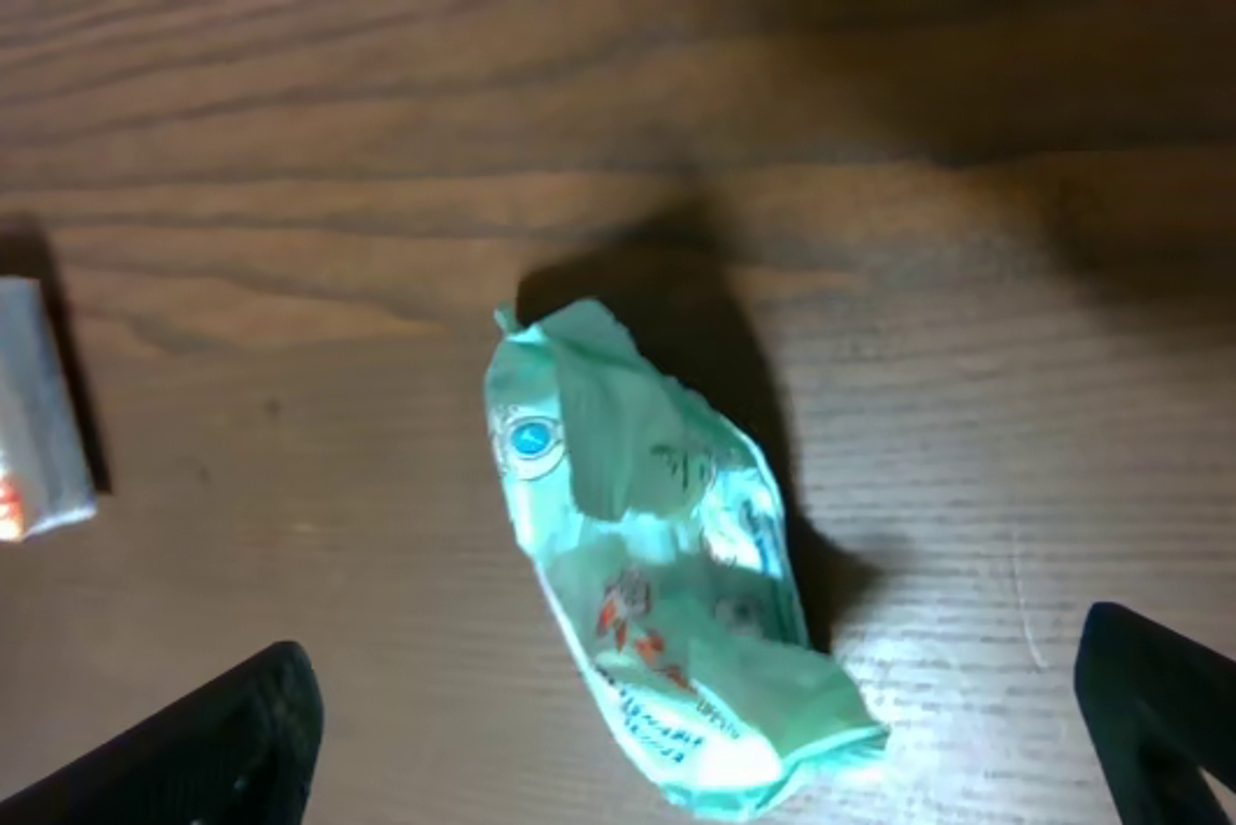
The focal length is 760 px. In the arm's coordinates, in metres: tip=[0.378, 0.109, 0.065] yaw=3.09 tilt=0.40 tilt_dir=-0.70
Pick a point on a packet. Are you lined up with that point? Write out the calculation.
Packet: at (663, 584)
Going straight down, the gripper lands at: (779, 529)
Gap right in the image ≈ -0.019 m
Gap up in the image ≈ -0.008 m
Image right, in the arm's axes = (cos(yaw), sin(yaw)) = (cos(3.09), sin(3.09)) = (-0.999, 0.052)
Image up, in the arm's axes = (-sin(yaw), cos(yaw)) = (-0.052, -0.999)
Move = gap right × image right + gap up × image up = -0.019 × (-0.999, 0.052) + (-0.008) × (-0.052, -0.999) = (0.019, 0.007) m
New position = tip + move = (0.378, 0.109) + (0.019, 0.007) = (0.397, 0.116) m
Length of the move = √(0.019² + 0.007²) = 0.02025 m
Lined up (within 0.02 m)? 0.02025 ≥ 0.02, so no
